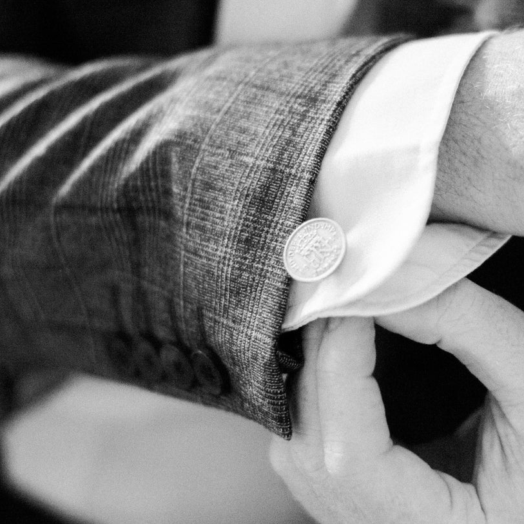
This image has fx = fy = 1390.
depth to pixel x=444, y=52: 40.9 cm
the silver sixpence cufflink at x=314, y=250 camera depth: 39.9 cm
the white shirt cuff at x=392, y=188 camera range: 39.4 cm
3D distance between the silver sixpence cufflink at x=314, y=250 and the white shirt cuff at x=392, y=188: 2.8 cm
